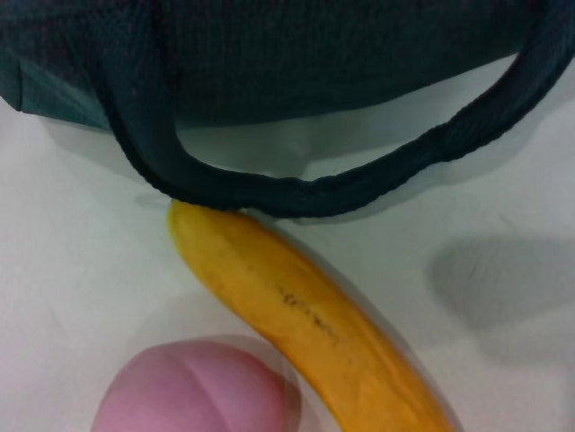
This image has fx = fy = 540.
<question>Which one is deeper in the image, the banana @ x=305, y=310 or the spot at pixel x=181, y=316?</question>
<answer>the spot at pixel x=181, y=316</answer>
